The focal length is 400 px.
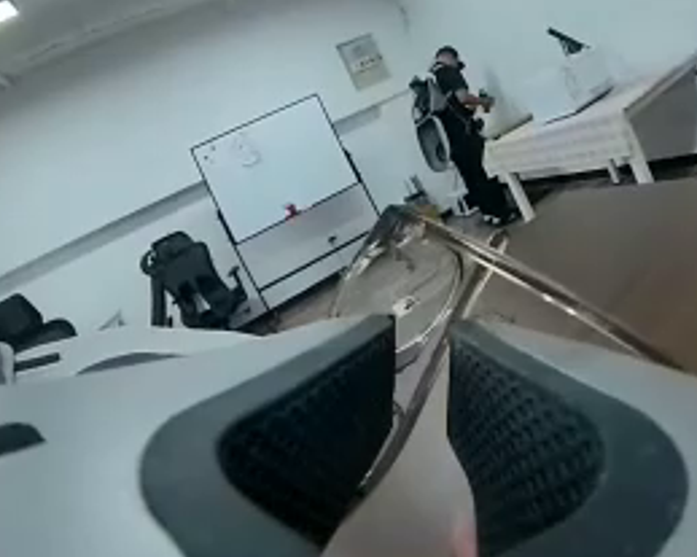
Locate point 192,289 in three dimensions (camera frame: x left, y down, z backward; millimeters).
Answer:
(1252, 126, -3385)

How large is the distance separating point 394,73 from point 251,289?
2638 mm

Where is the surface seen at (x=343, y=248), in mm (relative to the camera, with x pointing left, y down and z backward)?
(58, -288, -4165)

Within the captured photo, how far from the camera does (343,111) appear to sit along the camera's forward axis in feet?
12.782

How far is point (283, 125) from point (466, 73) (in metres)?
1.845

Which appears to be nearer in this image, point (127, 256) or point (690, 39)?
point (690, 39)

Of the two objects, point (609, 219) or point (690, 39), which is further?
point (690, 39)

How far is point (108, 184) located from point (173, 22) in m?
1.639

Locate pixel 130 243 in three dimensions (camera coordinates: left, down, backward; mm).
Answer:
(1983, -217, -3666)

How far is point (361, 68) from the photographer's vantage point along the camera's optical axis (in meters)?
3.842

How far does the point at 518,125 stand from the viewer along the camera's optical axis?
2708 millimetres

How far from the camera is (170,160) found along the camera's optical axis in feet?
11.809

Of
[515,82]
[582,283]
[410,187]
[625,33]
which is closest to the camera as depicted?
[582,283]

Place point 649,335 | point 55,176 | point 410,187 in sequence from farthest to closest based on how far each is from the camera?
1. point 410,187
2. point 55,176
3. point 649,335

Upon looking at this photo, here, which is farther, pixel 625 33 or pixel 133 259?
pixel 133 259

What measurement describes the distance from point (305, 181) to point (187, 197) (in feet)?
3.767

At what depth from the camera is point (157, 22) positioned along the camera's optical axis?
3.279 meters

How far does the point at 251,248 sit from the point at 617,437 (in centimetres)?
397.5

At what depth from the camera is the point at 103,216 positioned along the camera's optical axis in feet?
11.641

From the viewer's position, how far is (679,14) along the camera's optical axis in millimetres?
1441

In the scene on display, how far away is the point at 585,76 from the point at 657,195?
1523 mm

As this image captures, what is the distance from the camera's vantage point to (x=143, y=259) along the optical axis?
113.82 inches

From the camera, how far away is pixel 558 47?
234.0 cm
